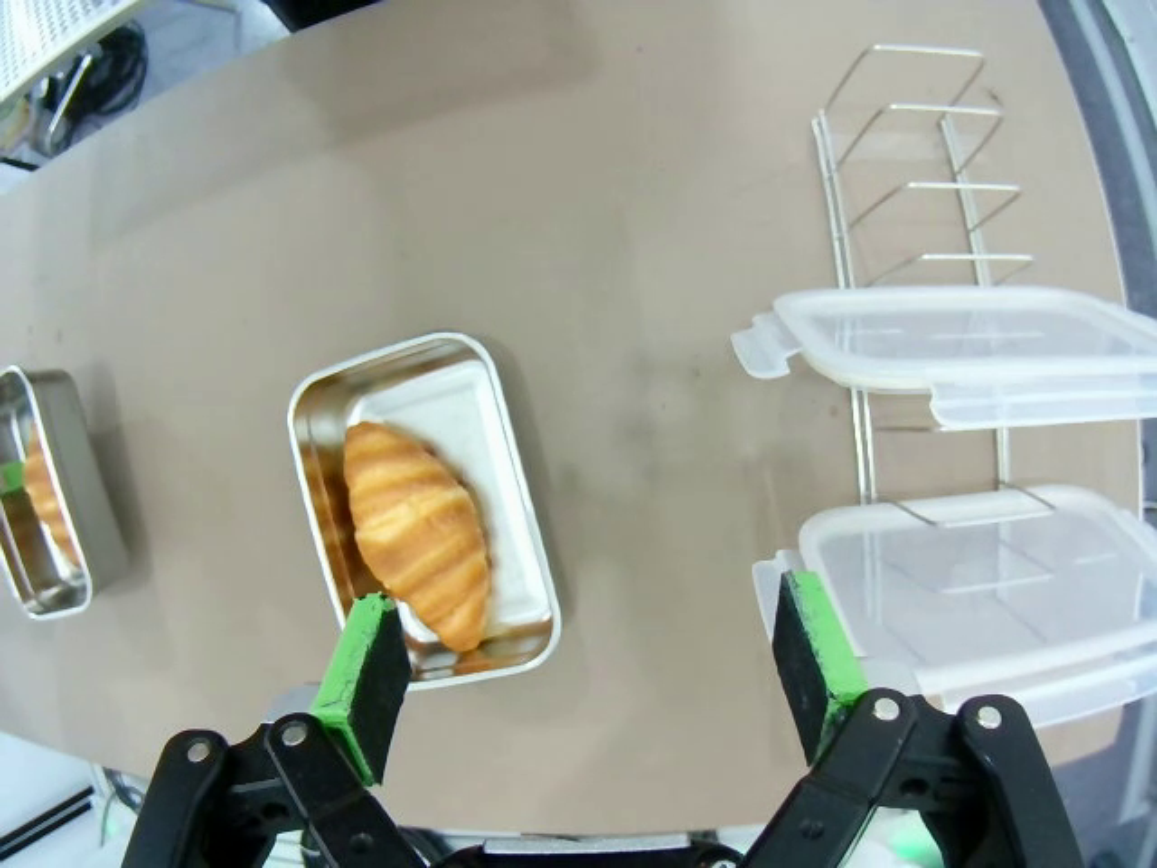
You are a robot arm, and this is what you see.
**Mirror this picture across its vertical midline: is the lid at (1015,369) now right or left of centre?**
left

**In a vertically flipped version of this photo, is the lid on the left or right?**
right

